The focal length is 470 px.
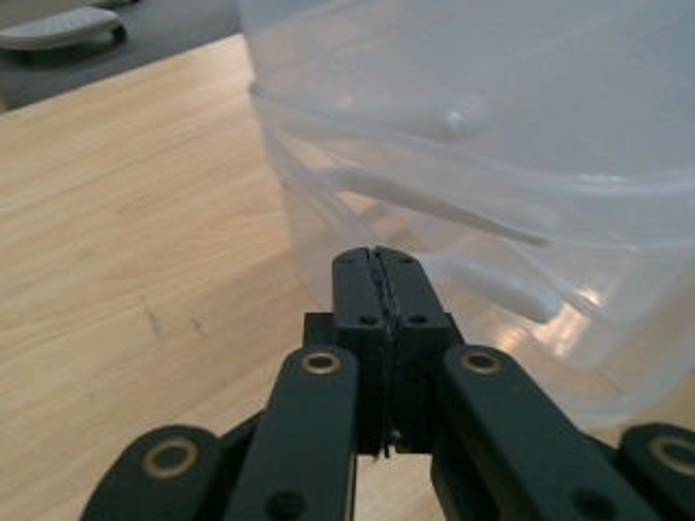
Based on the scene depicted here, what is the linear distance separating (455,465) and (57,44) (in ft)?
6.525

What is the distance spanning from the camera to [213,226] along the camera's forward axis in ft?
1.028

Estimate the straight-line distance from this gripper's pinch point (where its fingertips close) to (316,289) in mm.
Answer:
161

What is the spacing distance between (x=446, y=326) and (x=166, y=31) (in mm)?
2038

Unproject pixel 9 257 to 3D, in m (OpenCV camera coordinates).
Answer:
(-0.222, -0.002, 0.296)

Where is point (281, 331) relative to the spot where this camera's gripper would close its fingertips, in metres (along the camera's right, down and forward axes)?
(-0.041, 0.032, 0.149)

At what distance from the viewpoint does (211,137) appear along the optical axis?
1.227 feet

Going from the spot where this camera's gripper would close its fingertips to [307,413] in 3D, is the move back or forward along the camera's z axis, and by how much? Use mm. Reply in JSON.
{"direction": "back", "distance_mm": 52}

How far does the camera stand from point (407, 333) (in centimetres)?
8.1

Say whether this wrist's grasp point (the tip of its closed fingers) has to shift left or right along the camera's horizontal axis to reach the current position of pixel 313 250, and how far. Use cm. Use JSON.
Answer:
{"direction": "left", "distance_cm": 2.4}

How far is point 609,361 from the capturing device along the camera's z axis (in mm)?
253

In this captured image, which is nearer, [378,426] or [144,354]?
[378,426]

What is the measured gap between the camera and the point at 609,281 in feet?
0.898

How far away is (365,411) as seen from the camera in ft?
0.270

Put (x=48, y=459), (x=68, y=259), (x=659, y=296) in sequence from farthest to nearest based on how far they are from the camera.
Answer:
(x=68, y=259)
(x=659, y=296)
(x=48, y=459)

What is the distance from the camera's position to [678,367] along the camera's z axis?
24.8 cm

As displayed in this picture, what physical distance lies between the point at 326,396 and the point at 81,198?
333mm

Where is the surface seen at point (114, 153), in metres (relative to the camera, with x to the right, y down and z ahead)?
(-0.185, -0.085, 0.362)

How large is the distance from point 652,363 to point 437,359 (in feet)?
0.733

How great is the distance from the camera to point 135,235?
1.012 ft

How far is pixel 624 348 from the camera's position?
257 mm

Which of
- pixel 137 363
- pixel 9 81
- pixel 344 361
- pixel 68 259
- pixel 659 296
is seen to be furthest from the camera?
pixel 9 81

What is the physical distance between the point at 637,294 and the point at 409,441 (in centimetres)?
24.1

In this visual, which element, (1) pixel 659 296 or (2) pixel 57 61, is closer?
(1) pixel 659 296

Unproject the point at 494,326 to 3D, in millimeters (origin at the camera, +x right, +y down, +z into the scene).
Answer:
(83, 38, 273)

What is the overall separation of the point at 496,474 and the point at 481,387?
1.4cm

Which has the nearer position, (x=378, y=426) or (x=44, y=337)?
(x=378, y=426)
